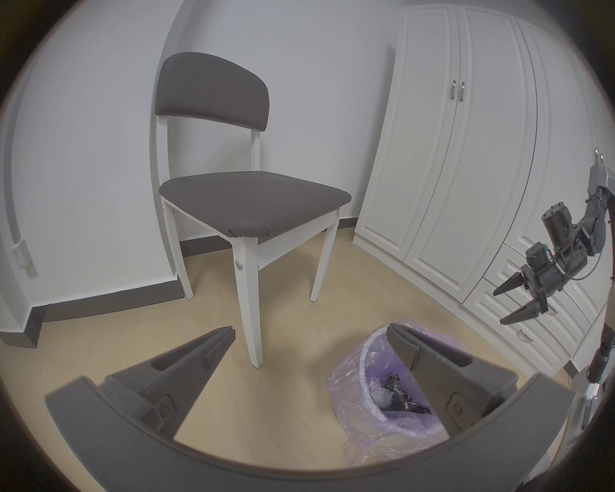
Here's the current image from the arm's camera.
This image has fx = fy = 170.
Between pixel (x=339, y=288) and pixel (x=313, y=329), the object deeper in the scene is pixel (x=339, y=288).
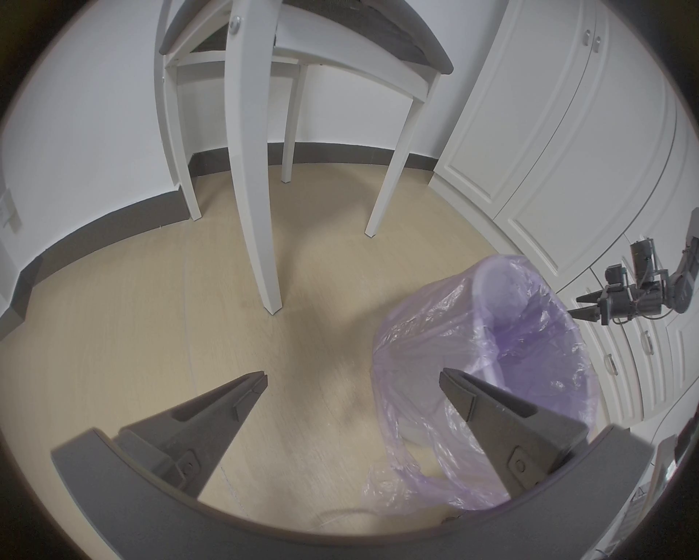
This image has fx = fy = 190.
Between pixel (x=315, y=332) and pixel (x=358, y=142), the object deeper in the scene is pixel (x=358, y=142).
